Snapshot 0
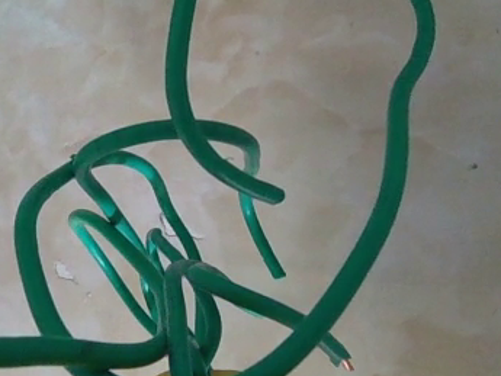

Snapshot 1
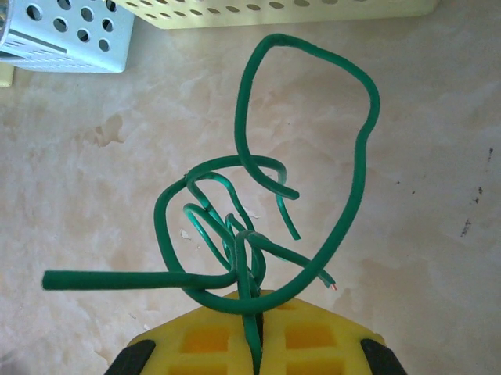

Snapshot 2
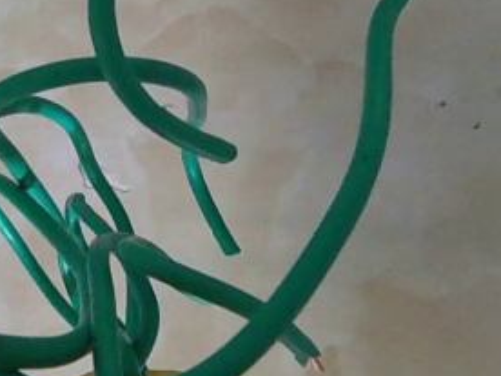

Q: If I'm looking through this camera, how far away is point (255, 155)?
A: 0.173 m
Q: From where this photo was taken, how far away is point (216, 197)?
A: 0.177 m
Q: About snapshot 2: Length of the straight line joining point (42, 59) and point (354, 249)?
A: 0.101 m
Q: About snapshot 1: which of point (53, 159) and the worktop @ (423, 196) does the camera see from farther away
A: point (53, 159)
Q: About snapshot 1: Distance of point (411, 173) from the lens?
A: 0.143 m
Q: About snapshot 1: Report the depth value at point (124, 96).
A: 0.264 m
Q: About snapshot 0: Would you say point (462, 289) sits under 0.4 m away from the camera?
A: yes
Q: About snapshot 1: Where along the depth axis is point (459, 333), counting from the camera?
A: 0.129 m
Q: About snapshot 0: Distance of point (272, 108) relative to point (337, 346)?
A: 0.068 m
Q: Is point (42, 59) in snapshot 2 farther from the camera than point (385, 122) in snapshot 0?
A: yes
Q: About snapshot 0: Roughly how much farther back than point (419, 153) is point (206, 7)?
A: 0.030 m
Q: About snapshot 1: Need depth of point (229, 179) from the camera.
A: 0.199 m
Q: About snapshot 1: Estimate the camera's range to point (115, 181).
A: 0.263 m
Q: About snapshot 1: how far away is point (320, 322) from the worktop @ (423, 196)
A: 0.097 m
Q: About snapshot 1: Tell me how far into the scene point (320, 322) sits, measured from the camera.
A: 0.071 m
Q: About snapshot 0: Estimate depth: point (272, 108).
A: 0.167 m
